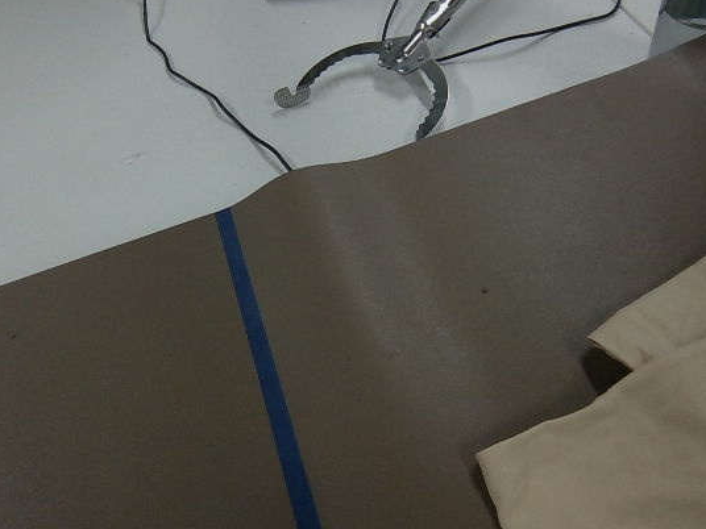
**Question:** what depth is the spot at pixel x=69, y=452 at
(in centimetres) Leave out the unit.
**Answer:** 30.4

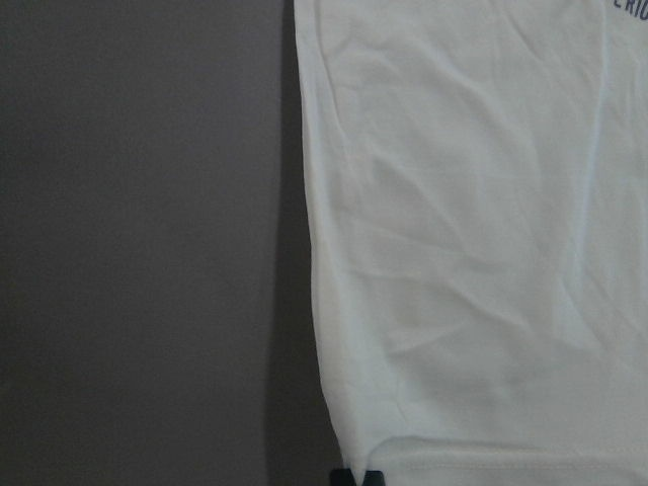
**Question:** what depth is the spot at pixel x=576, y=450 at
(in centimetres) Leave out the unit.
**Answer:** 20.8

